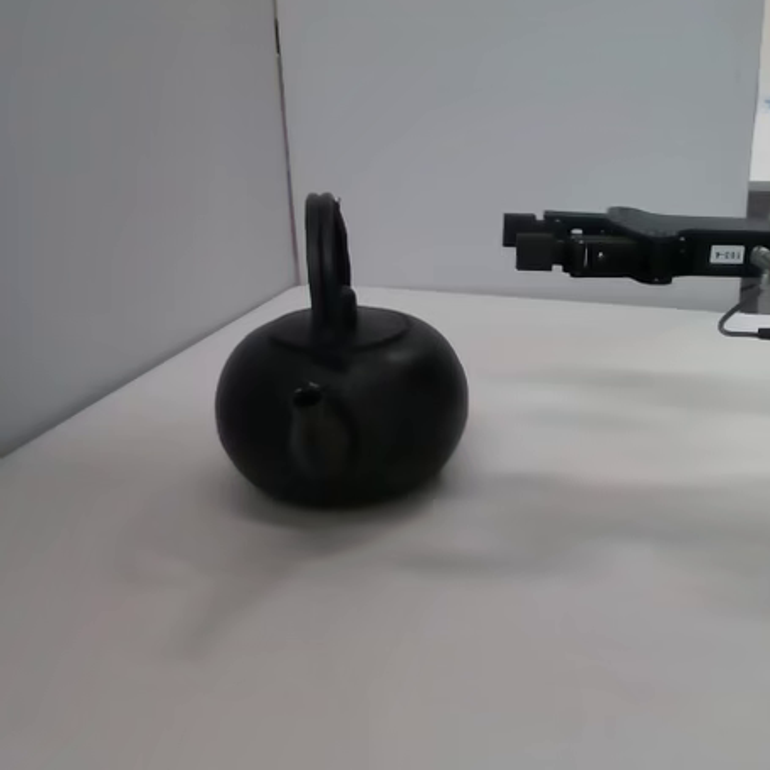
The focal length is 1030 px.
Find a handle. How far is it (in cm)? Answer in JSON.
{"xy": [325, 227], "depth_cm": 51.8}
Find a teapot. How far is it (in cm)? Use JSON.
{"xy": [341, 398], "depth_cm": 50.3}
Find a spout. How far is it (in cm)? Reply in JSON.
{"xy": [322, 447], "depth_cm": 49.6}
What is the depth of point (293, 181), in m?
0.919
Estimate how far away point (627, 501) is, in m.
0.556
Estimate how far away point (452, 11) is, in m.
0.839
